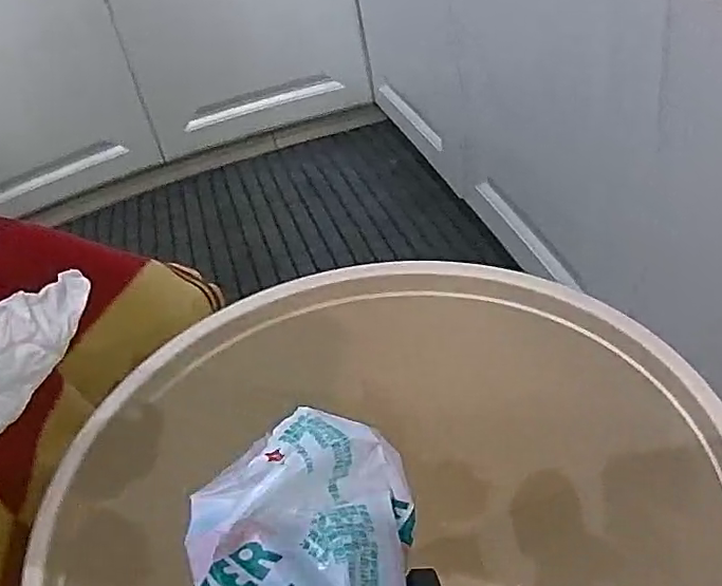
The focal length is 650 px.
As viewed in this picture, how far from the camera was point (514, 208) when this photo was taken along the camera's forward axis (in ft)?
2.837

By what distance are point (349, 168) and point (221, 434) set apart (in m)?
1.039

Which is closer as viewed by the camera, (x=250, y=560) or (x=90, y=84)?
(x=250, y=560)

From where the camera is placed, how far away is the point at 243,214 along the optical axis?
3.997 feet

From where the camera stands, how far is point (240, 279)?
105.8 cm

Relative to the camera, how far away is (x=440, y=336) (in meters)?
0.301

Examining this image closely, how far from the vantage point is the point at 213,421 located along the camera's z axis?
0.288 metres

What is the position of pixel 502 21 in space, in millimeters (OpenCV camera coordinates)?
(167, -323, 707)

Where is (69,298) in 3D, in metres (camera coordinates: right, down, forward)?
(-0.077, -0.001, 0.161)

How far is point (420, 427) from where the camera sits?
1.094ft

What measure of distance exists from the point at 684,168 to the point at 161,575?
1.567ft

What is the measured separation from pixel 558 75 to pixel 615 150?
111 millimetres

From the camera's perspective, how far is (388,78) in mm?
1248

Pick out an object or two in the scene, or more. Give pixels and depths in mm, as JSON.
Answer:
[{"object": "bin", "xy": [704, 416], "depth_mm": 215}, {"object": "printed bag", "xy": [302, 553], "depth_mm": 98}]

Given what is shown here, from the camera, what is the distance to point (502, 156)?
2.801ft

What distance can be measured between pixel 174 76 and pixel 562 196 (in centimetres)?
85.0

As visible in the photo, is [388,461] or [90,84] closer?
[388,461]

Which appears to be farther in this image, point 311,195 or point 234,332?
point 311,195
